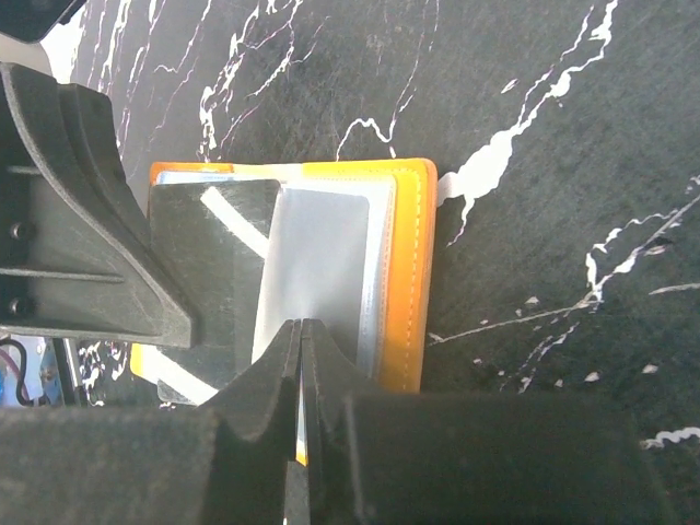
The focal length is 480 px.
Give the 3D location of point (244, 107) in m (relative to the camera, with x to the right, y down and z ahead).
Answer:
(-0.045, -0.065, 0.197)

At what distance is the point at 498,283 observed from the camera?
117 millimetres

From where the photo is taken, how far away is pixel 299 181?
6.11 inches

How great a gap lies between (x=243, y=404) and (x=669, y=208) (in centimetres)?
8.5

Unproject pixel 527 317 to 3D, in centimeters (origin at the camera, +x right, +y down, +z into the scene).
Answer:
(4.0, 1.3, 11.2)

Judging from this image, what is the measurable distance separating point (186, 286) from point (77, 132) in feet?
0.255

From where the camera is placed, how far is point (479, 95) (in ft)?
0.395

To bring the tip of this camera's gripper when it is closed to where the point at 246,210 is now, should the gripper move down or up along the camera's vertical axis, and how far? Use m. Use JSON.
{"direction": "up", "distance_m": 0.039}

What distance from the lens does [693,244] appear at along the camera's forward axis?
90 millimetres

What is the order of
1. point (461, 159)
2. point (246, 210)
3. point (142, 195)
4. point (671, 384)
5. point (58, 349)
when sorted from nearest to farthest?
point (671, 384)
point (461, 159)
point (246, 210)
point (142, 195)
point (58, 349)

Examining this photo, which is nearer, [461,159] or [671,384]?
[671,384]

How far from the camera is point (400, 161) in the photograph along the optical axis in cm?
12.9

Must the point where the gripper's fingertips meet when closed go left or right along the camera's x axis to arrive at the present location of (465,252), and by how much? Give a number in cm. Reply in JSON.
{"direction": "right", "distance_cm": 4.4}

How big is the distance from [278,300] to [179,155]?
12.3 centimetres

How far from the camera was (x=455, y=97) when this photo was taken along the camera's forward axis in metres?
0.125

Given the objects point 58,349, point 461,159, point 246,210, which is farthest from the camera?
point 58,349

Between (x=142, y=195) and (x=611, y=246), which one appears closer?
(x=611, y=246)

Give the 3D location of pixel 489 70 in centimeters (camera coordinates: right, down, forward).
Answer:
(3.4, -4.7, 11.9)

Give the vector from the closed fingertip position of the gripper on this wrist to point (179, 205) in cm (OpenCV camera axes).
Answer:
(-5.0, -4.3, 2.9)

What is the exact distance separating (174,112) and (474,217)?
190 mm

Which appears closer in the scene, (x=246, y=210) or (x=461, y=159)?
(x=461, y=159)

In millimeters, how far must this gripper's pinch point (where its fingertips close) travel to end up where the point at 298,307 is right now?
8

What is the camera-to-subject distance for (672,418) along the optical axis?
9.2 cm

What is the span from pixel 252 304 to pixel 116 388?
0.669ft

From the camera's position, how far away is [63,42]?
42.1cm

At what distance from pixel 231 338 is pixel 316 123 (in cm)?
8.3

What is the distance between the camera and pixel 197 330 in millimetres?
173
